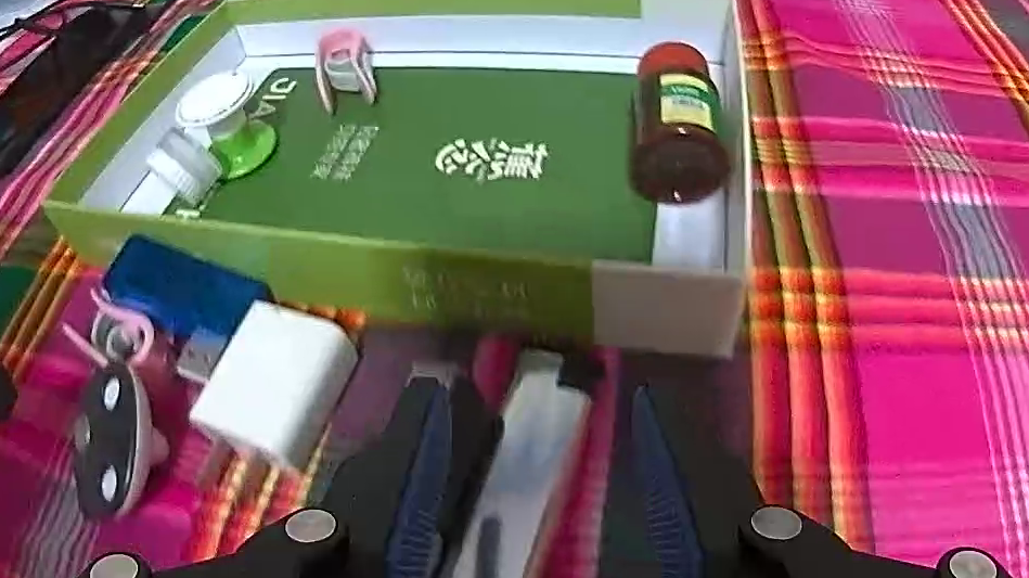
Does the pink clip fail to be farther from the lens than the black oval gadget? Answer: no
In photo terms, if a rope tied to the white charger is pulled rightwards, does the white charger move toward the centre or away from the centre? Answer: toward the centre
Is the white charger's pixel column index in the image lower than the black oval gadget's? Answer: no
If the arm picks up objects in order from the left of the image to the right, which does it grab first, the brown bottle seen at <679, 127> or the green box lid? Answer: the green box lid
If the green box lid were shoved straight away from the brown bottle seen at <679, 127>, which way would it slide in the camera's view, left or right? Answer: left
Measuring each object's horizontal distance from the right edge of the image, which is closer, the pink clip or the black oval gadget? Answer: the pink clip
